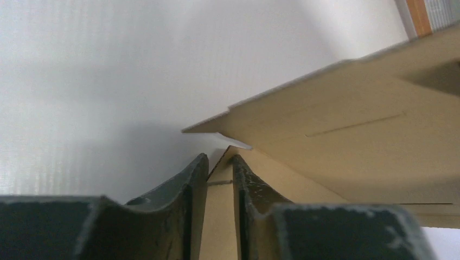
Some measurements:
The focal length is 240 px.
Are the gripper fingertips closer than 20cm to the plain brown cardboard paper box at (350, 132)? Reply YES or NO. YES
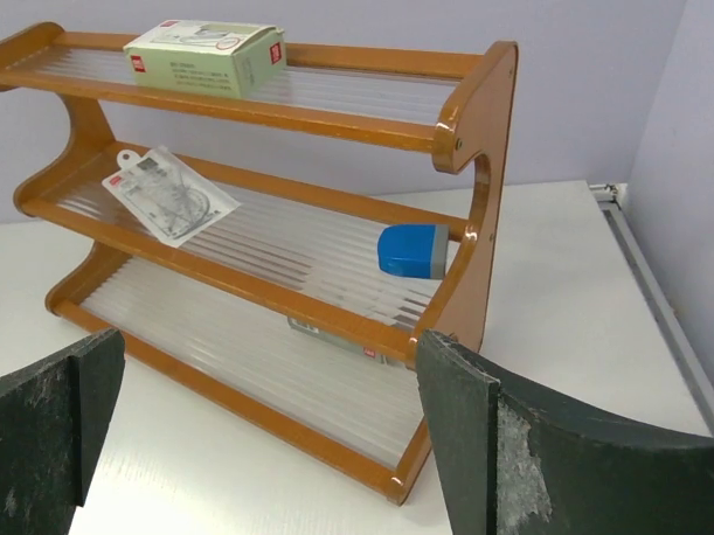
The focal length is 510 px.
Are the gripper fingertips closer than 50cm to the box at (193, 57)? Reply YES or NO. YES
